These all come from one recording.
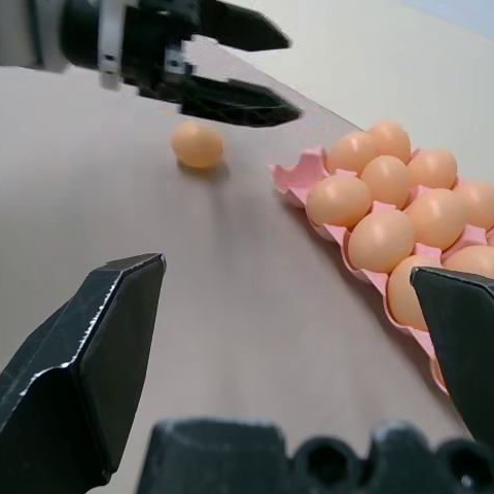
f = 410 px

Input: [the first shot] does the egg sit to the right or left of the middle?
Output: right
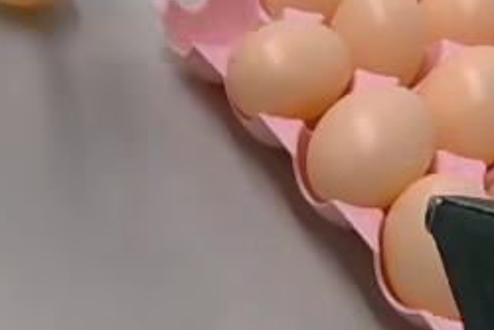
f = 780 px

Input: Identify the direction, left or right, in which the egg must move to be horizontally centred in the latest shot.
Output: left
